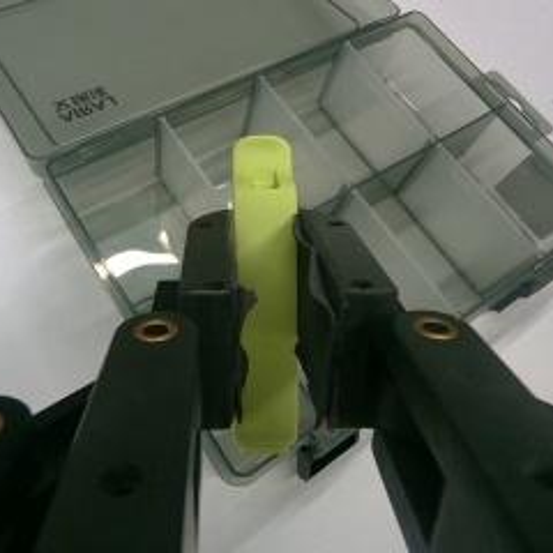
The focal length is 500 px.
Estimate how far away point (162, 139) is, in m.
0.20
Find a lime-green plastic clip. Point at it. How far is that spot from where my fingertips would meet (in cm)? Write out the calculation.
Where the fingertips would meet: pixel (275, 285), depth ≈ 11.2 cm
Lime-green plastic clip: pixel (266, 197), depth ≈ 9.5 cm
Forward = object depth − fingertip depth = 9.5 − 11.2 = -1.7 cm
Right of the fingertips ≈ -0.3 cm
Down from the fingertips ≈ -1.7 cm
Straight-line distance = √(forward² + right² + down²) = √((-1.7)² + (-0.3)² + (-1.7)²) = 2.4 cm
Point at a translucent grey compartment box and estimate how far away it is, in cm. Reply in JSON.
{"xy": [130, 97], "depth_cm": 23.6}
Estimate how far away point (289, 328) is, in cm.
9.7
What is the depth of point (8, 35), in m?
0.25
